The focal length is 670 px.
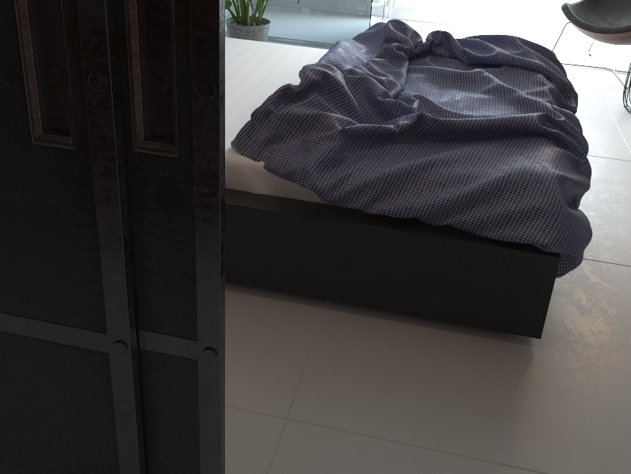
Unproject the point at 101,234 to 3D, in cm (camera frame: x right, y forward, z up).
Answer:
(-28, 90, 0)

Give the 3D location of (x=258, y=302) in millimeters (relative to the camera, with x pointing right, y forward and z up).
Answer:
(-188, 2257, -212)

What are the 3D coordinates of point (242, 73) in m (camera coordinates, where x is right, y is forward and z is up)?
(-0.33, 2.94, 0.73)

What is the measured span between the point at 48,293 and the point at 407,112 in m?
1.62

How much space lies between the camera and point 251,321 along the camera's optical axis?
85.6 inches

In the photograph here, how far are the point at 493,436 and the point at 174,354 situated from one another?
111cm

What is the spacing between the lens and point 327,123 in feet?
7.06

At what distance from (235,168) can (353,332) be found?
0.64m

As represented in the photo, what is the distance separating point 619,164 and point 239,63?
199 centimetres

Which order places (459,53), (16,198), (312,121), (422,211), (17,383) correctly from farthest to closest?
(459,53) > (312,121) > (422,211) > (17,383) > (16,198)

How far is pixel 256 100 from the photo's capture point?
2652 millimetres

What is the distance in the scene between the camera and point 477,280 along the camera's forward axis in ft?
6.77

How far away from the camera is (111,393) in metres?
1.05

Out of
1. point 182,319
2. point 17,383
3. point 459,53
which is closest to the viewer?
point 182,319

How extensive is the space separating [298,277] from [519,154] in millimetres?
812

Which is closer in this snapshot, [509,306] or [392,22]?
[509,306]

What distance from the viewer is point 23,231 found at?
934 millimetres

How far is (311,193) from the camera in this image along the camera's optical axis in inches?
84.9

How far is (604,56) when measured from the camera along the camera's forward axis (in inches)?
207

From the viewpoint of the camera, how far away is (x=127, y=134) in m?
0.85

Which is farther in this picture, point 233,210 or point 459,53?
point 459,53

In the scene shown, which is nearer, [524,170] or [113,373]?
[113,373]

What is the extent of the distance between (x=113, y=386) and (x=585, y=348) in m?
1.60
